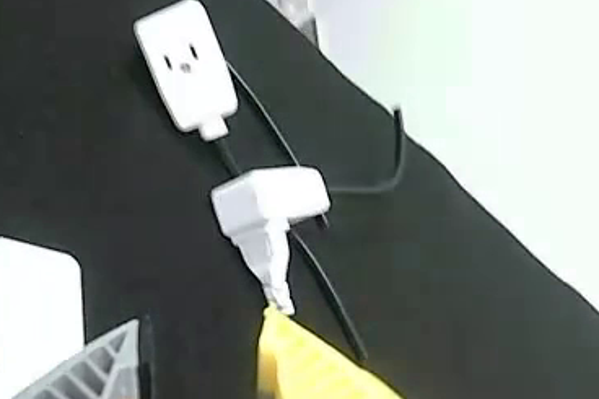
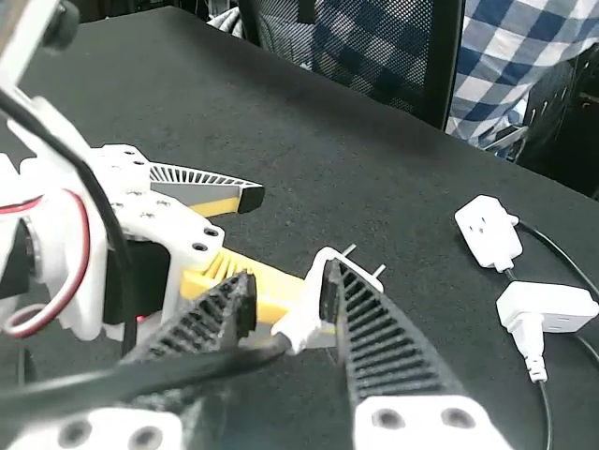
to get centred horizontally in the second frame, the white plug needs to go left.
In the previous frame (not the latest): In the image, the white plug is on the left.
